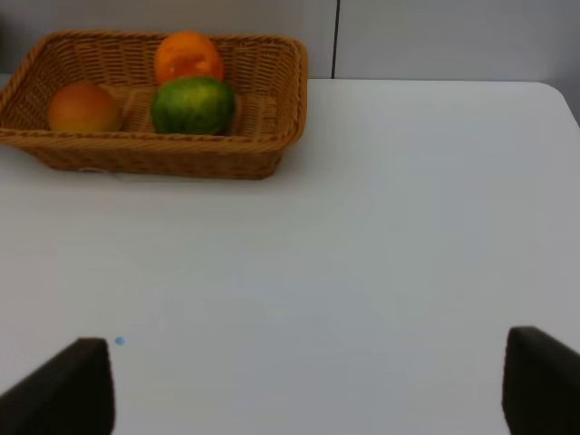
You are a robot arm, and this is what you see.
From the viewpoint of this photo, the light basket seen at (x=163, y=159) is 513 millimetres away.
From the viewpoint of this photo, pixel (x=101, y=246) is 485 millimetres away.
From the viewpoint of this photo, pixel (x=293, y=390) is 394 millimetres away.
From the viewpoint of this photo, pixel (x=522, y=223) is 498 millimetres away.
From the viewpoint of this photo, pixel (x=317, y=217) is 506 millimetres away.
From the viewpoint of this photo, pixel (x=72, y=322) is 435 millimetres away.
